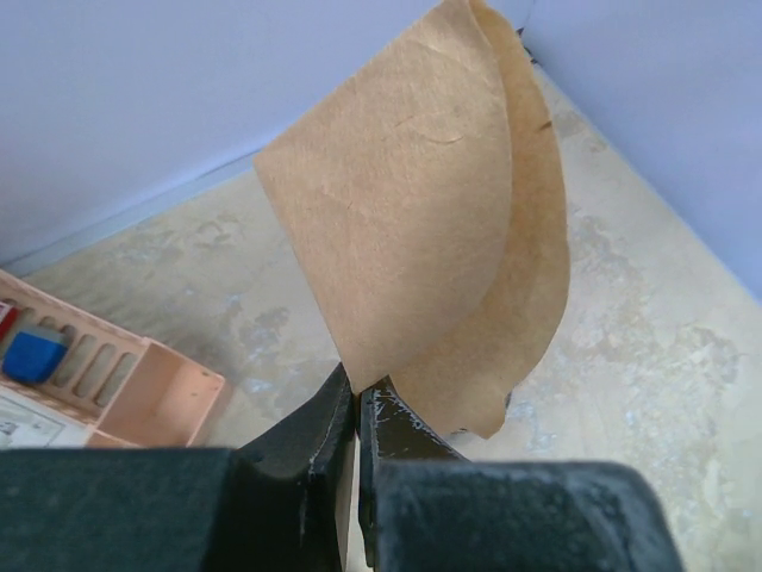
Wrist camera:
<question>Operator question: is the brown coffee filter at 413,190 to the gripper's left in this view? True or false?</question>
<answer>false</answer>
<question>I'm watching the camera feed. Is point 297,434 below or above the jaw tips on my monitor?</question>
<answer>below</answer>
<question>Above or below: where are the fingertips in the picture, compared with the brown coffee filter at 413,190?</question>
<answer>below</answer>
